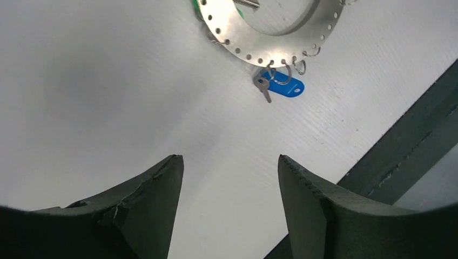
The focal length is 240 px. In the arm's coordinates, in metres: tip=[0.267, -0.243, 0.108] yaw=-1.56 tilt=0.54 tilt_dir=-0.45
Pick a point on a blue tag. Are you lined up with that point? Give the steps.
Blue tag: at (290, 90)
Spot straight below the gripper: (207, 115)
Error right in the image ~ 0.084 m
Error up in the image ~ 0.021 m
Image right, in the arm's axes = (cos(yaw), sin(yaw)) = (cos(-1.56), sin(-1.56)) = (0.011, -1.000)
Image up, in the arm's axes = (-sin(yaw), cos(yaw)) = (1.000, 0.011)
Move = error right * image right + error up * image up = 0.084 * (0.011, -1.000) + 0.021 * (1.000, 0.011) = (0.022, -0.084) m
New position = tip + move = (0.267, -0.243) + (0.022, -0.084) = (0.289, -0.327) m
Distance to move = sqrt(0.022**2 + (-0.084)**2) = 0.087 m
Lined up (within 0.02 m)? 0.087 >= 0.02, so no
